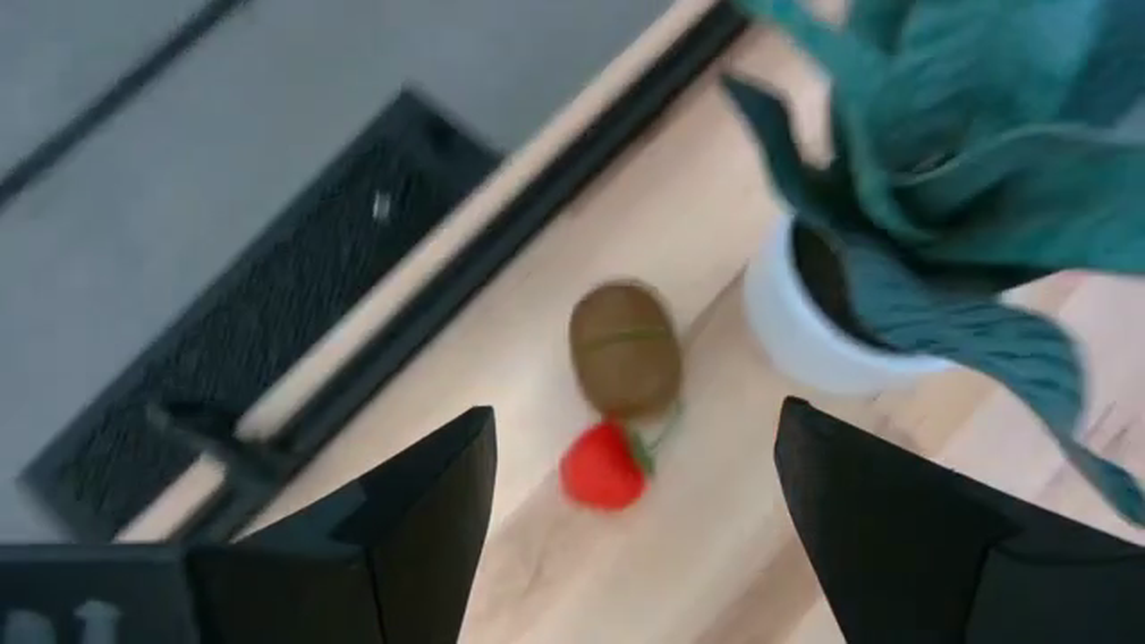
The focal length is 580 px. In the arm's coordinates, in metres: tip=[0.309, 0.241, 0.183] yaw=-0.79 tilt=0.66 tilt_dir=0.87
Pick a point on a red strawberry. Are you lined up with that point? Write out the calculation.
Red strawberry: pixel (607, 469)
Going straight down, the gripper lands at: (626, 478)
Offset right in the picture: about -0.009 m
Offset up in the picture: about 0.004 m
Picture right, in the arm's axes = (cos(yaw), sin(yaw)) = (cos(-0.79), sin(-0.79)) = (0.704, -0.710)
Picture up, in the arm's axes = (-sin(yaw), cos(yaw)) = (0.710, 0.704)
Move = offset right * picture right + offset up * picture up = -0.009 * (0.704, -0.710) + 0.004 * (0.710, 0.704) = (-0.003, 0.009) m
Goal = tip + move = (0.309, 0.241) + (-0.003, 0.009) = (0.306, 0.250) m
Length of the move = sqrt((-0.003)^2 + 0.009^2) = 0.009 m
Lined up (within 0.02 m)? 0.009 < 0.02, so yes
